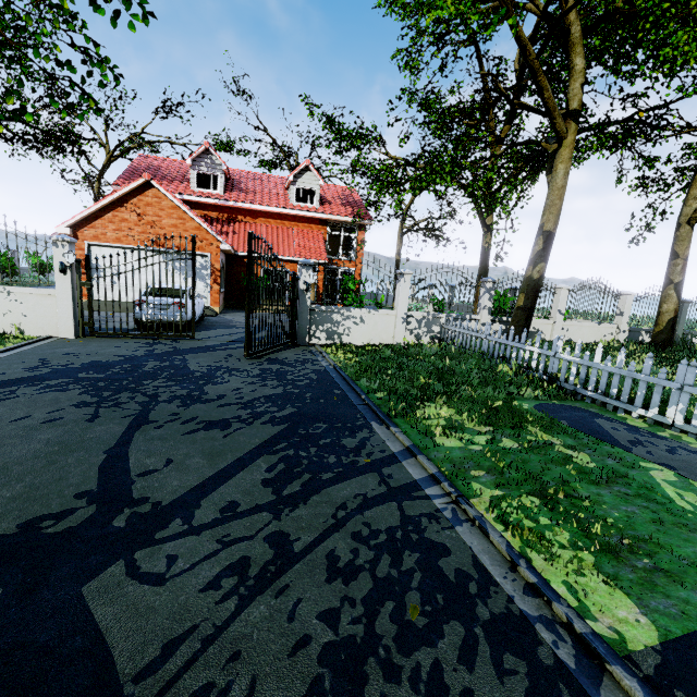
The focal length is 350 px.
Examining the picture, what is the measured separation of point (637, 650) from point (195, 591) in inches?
106

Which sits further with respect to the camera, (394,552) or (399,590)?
(394,552)

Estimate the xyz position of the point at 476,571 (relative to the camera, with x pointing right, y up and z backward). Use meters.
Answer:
(0.95, -1.65, -2.58)

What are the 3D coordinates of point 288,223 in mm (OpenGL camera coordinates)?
(-3994, 8241, -23031)

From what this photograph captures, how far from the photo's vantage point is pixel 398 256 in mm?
32406

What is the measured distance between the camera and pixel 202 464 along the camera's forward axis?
366 centimetres

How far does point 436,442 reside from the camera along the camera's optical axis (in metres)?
4.55

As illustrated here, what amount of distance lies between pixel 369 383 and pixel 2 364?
6963 mm

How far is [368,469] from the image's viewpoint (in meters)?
3.85

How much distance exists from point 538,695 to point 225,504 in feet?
8.02

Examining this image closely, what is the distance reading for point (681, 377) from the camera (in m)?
5.45

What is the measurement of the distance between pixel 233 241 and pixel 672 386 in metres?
20.7

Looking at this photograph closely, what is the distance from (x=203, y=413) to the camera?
4.99m

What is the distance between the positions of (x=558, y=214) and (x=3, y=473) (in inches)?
543

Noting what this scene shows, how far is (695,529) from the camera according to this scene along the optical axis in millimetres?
3109

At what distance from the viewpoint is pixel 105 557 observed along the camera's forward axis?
240 centimetres

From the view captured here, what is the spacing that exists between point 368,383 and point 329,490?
150 inches

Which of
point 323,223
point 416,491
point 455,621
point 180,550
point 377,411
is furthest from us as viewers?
point 323,223

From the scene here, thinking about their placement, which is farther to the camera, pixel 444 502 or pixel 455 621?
pixel 444 502

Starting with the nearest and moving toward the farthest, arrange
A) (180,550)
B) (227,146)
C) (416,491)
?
(180,550)
(416,491)
(227,146)

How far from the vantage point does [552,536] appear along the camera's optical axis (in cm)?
298

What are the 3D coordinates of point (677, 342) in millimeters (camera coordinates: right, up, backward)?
(14482, 263, -15320)

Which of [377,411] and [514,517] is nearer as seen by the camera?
[514,517]
